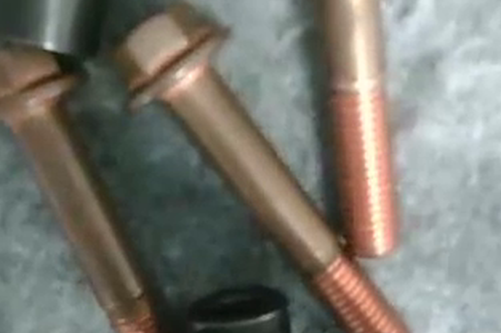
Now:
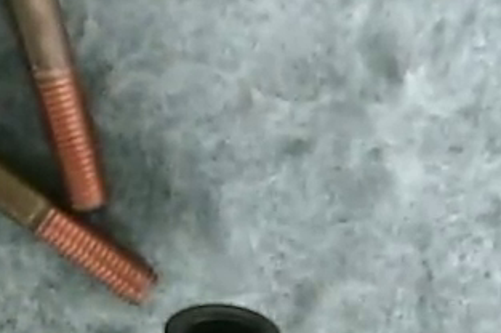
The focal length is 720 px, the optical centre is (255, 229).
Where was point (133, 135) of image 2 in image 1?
[455, 145]
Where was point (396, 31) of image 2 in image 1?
out of view
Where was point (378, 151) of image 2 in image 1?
out of view
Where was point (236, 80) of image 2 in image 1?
out of view
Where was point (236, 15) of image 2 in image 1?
out of view
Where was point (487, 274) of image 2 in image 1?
out of view
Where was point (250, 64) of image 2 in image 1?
out of view
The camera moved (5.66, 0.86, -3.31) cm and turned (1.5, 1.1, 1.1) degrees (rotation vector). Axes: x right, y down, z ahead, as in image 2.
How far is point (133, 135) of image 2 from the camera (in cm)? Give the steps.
Match in image 1: (455, 145)
Lens distortion: small
Corrected for the turn = (455, 145) rotated by (-1.5, -1.1, -1.1) degrees = (438, 161)
Parallax in x = 438 − 133 = 305 px
Pixels from centre = 438 − 255 = 183 px
Depth = (focal length × move right − pixels from centre × move ahead) ÷ parallax = (720 × 5.66 − 183 × (-3.31)) ÷ 305 = (4075.2 − (-605.73)) ÷ 305 = 4680.93 ÷ 305 = 15.3 cm
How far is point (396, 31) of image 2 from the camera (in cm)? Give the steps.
Match in image 1: out of view, so can't triangulate
Depth by eye ≈ 14.3 cm
